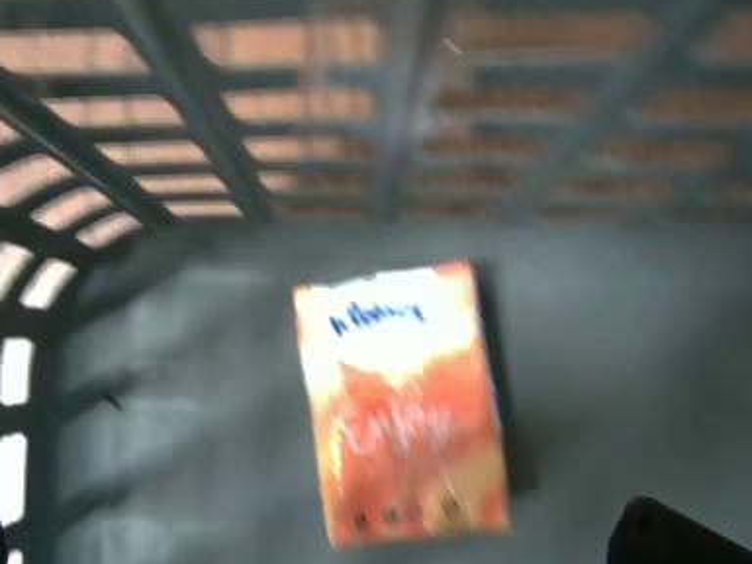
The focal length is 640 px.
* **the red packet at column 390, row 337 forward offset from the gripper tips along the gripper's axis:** 85 millimeters
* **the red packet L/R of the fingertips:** right
